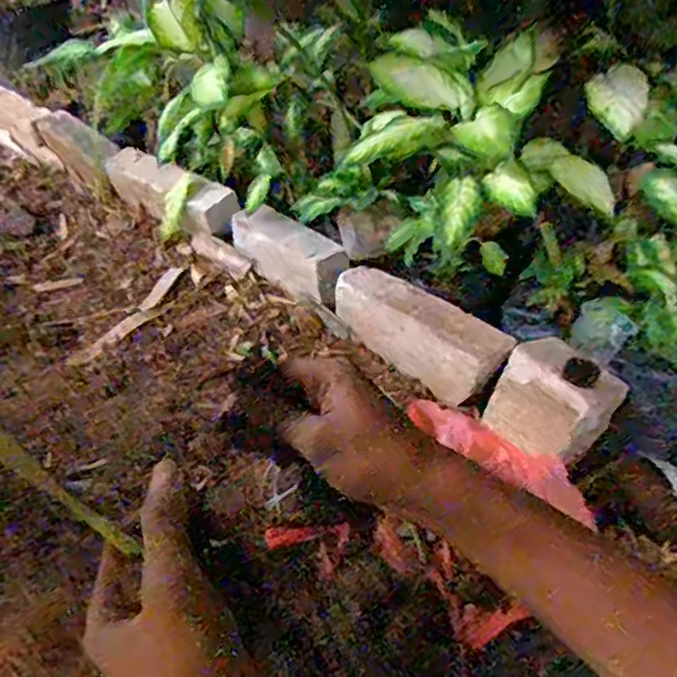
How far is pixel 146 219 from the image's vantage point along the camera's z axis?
4.740 feet

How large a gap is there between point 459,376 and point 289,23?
0.659 meters

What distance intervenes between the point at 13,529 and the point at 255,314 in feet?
1.713

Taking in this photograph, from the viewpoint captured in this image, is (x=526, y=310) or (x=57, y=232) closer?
(x=526, y=310)

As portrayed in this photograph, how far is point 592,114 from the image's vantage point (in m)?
0.918

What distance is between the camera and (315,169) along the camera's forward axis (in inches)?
49.23

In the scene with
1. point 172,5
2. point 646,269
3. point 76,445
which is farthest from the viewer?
point 172,5

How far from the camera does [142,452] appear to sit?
96.3cm

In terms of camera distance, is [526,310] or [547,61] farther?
[526,310]

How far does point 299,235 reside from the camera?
1.175 meters

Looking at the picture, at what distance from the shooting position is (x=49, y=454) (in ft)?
3.247

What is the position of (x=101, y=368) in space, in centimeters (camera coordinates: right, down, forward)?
(-41.7, 5.3, 115.4)

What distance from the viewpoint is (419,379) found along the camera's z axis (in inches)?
41.29

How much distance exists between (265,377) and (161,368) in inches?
7.28

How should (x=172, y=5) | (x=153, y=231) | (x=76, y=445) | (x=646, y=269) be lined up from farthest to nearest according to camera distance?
(x=153, y=231) > (x=172, y=5) > (x=76, y=445) > (x=646, y=269)

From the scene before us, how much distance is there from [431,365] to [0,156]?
1354 mm

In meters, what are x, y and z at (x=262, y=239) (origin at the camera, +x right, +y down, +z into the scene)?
(-0.138, -0.181, 1.193)

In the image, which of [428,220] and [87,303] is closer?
[428,220]

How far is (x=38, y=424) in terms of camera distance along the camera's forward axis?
41.04 inches

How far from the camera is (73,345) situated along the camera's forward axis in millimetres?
1197

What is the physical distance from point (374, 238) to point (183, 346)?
39.3 cm

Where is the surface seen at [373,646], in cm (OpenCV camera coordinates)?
(1.9, 16.7, 35.5)

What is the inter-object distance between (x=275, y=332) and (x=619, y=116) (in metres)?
0.628
